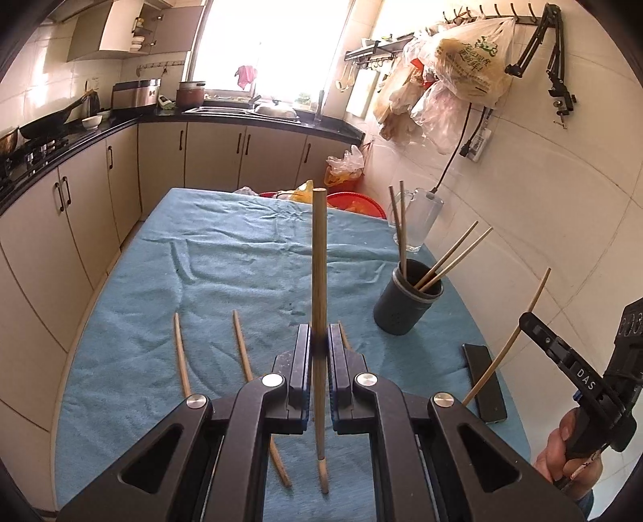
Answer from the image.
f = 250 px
<question>what depth is the spot at pixel (x=496, y=151) at
Report lengths in cm.</question>
<answer>about 50.8 centimetres</answer>
<question>What depth does the camera see the spot at pixel (x=185, y=77) at in cm?</question>
<answer>about 129.4 centimetres</answer>
<question>Quick one: depth of the spot at pixel (x=296, y=281) in cm?</question>
<answer>about 41.5 centimetres</answer>
<question>For the log: distance between the spot at pixel (x=481, y=177) and the spot at pixel (x=178, y=141) in cm?</question>
<answer>about 154.6 centimetres</answer>
<question>Which lies at a shorter distance from the camera: the spot at pixel (x=178, y=141) or the spot at pixel (x=156, y=200)?</question>
<answer>the spot at pixel (x=178, y=141)</answer>
<question>Depth of the spot at pixel (x=349, y=284) from the viewer in cm?</question>
<answer>about 44.5 centimetres</answer>
